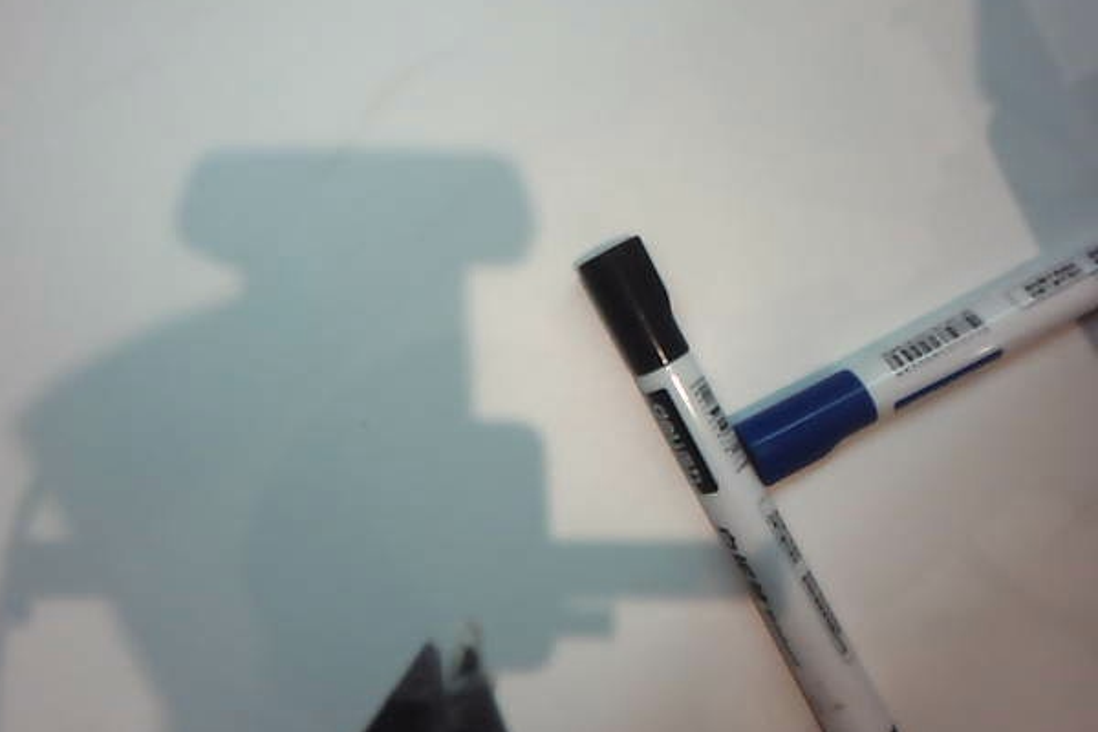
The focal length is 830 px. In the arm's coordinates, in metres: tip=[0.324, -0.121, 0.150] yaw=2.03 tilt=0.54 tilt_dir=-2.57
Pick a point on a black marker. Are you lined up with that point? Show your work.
Black marker: pixel (732, 491)
Spot straight below the gripper: (520, 505)
Gap right in the picture ≈ 0.052 m
Gap up in the picture ≈ 0.008 m
Picture right, in the arm's axes = (cos(yaw), sin(yaw)) = (cos(2.03), sin(2.03)) = (-0.443, 0.896)
Picture up, in the arm's axes = (-sin(yaw), cos(yaw)) = (-0.896, -0.443)
Move = gap right × picture right + gap up × picture up = 0.052 × (-0.443, 0.896) + 0.008 × (-0.896, -0.443) = (-0.030, 0.043) m
Target = tip + move = (0.324, -0.121) + (-0.030, 0.043) = (0.294, -0.078) m
Length of the move = √((-0.030)² + 0.043²) = 0.052 m
Lined up (within 0.02 m)? 0.052 ≥ 0.02, so no
